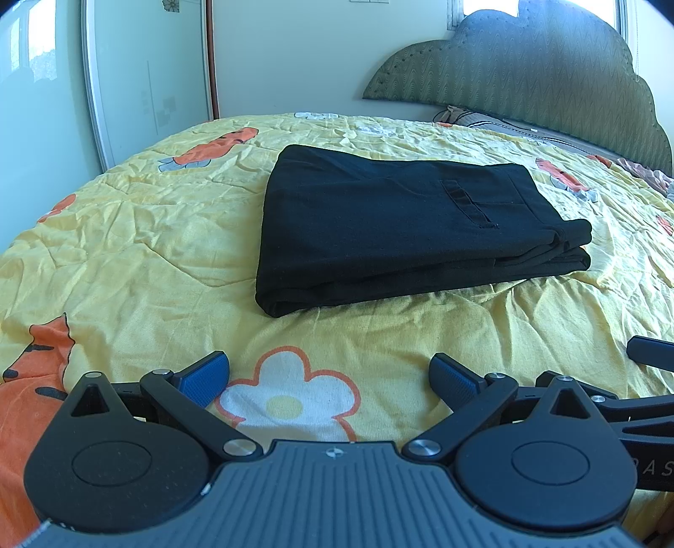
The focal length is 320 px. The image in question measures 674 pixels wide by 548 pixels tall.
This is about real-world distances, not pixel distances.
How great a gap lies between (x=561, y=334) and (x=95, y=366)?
28.1cm

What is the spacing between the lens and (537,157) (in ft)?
1.694

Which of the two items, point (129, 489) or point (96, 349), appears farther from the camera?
point (96, 349)

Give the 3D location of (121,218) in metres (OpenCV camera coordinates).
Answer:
(-0.215, -0.065, 0.263)

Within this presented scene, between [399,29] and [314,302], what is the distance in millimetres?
1493

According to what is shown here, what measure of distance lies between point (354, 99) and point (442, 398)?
148.4 centimetres

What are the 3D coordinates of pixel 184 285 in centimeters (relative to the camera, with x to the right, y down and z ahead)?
(-9.8, 0.2, 19.3)

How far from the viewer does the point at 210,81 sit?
49.70 inches

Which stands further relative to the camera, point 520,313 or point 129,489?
point 520,313

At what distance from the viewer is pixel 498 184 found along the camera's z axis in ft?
0.863

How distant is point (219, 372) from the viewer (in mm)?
130

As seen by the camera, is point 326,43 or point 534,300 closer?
point 534,300

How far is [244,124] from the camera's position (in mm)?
590

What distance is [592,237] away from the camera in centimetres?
26.0

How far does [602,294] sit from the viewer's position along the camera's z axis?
0.189 meters

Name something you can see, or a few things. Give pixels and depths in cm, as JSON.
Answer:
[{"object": "pillow", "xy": [485, 120], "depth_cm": 97.4}, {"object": "green padded headboard", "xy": [548, 76], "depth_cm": 100.0}, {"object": "mirrored wardrobe door", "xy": [143, 72], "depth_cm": 79.3}, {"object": "yellow bedspread", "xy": [148, 253], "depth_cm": 22.1}]

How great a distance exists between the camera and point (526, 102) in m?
1.115

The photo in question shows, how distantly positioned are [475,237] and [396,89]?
4.416 feet
